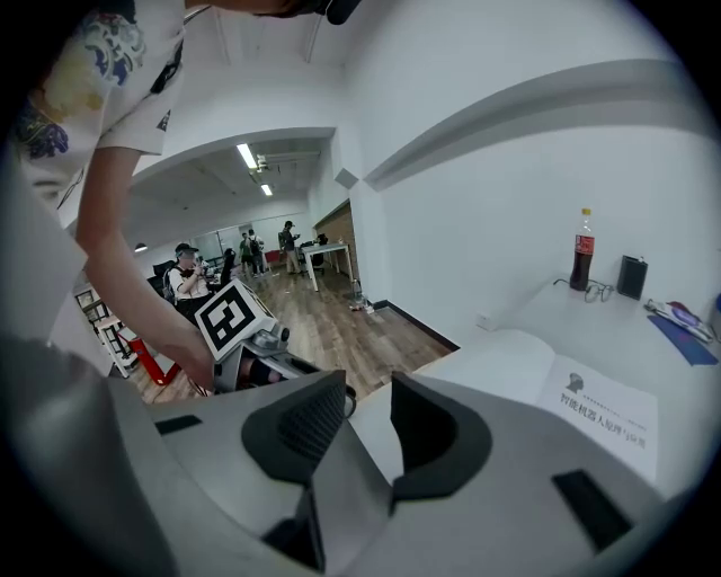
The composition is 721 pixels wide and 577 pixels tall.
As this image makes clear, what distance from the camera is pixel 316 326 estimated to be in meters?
1.94

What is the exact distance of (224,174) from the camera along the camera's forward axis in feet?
11.91

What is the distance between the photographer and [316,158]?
10.961 feet

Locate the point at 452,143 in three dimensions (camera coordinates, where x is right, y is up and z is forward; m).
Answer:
(0.543, 0.878, 0.774)

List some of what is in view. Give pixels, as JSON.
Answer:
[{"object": "cola bottle", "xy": [582, 248]}]

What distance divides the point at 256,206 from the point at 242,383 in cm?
658.3

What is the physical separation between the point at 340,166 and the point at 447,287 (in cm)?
164.9

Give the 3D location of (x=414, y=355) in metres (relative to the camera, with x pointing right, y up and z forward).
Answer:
(0.418, -0.547, 1.300)

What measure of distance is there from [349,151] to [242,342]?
2054 mm

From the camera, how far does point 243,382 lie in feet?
0.45

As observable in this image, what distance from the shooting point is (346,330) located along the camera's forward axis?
1.78 m

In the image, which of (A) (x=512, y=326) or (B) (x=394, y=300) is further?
(B) (x=394, y=300)

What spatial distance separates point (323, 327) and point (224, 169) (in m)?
5.33

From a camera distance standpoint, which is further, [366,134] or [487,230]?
[366,134]

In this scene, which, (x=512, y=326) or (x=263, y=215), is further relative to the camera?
(x=263, y=215)

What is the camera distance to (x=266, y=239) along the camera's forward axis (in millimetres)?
5158

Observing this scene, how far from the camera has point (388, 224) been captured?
68.15 inches

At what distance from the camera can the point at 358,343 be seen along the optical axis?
1.56 m
